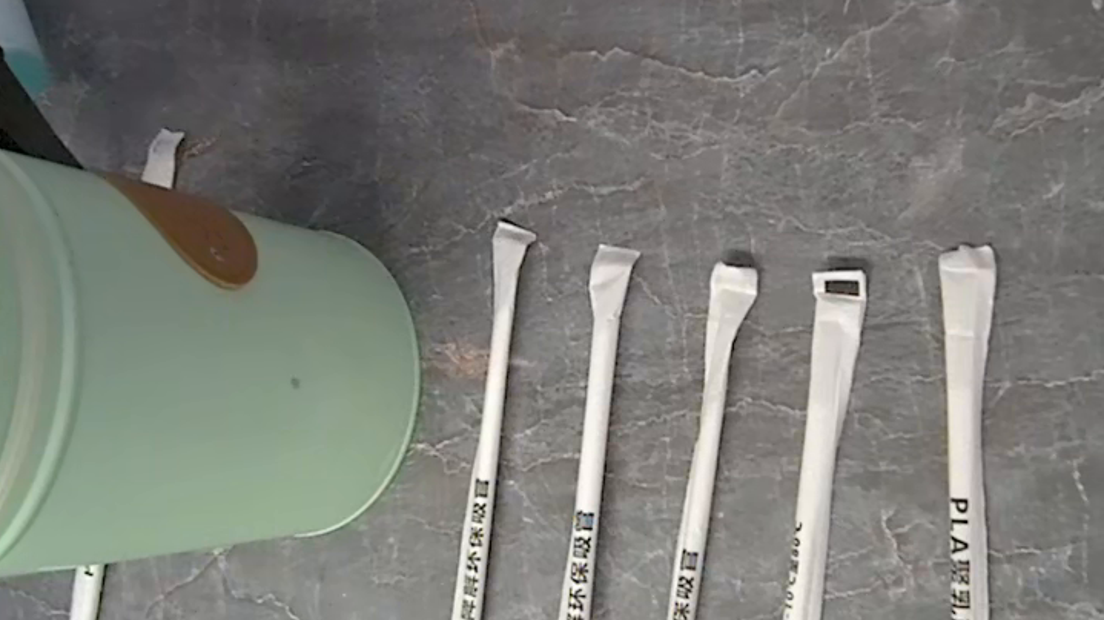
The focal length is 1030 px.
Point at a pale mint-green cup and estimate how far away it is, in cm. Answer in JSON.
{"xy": [155, 410], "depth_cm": 26.3}
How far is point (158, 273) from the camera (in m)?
0.269
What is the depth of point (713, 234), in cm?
32.3
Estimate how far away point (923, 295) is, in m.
0.295
